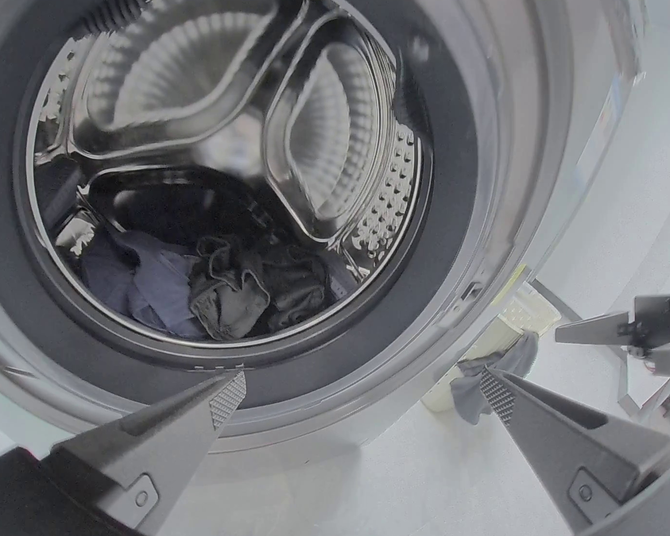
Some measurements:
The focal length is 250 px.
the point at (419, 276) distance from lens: 20 centimetres
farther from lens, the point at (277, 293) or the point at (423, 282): the point at (277, 293)
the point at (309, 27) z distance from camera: 25 centimetres
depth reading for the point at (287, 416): 23 centimetres
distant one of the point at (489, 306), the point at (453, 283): the point at (489, 306)
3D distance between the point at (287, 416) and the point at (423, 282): 19 centimetres
